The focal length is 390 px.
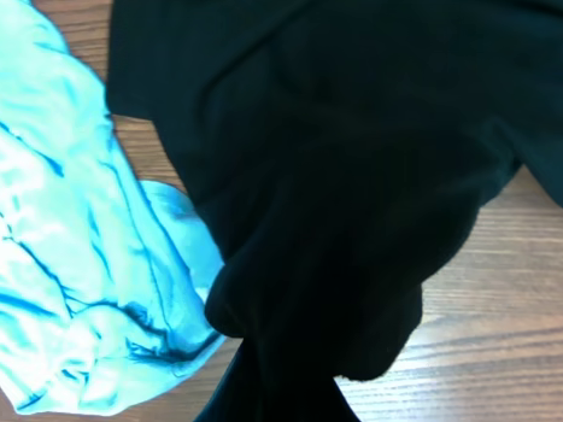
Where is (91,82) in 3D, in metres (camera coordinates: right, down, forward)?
(-0.133, -0.090, 0.273)

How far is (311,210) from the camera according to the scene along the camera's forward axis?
0.253 meters

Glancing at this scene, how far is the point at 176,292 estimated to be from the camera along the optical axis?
298 millimetres

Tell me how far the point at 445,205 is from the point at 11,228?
1.063 feet

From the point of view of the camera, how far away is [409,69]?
0.247m

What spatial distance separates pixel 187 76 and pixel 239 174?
74mm

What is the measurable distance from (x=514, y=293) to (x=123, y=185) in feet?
0.952

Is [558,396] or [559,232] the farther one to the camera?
[558,396]

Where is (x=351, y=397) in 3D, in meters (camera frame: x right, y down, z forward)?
(0.056, 0.149, 0.311)

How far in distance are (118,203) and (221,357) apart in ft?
0.481

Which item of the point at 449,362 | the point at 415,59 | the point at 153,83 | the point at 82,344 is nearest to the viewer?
the point at 415,59

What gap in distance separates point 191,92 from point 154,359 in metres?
0.208

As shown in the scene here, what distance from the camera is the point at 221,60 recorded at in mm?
257

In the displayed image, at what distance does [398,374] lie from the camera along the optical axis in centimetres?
30.0

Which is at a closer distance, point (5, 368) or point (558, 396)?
point (558, 396)

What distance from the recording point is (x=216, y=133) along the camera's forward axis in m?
0.268

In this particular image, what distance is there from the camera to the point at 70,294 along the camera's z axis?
1.033ft

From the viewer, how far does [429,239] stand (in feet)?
0.832

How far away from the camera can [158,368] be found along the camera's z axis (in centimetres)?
31.0

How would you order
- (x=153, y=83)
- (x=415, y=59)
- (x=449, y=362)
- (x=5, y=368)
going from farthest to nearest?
1. (x=5, y=368)
2. (x=449, y=362)
3. (x=153, y=83)
4. (x=415, y=59)

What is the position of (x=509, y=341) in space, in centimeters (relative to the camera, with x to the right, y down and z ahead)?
(16.6, 9.5, 28.2)

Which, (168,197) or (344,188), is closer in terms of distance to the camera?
(344,188)

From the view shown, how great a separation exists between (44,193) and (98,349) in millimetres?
131
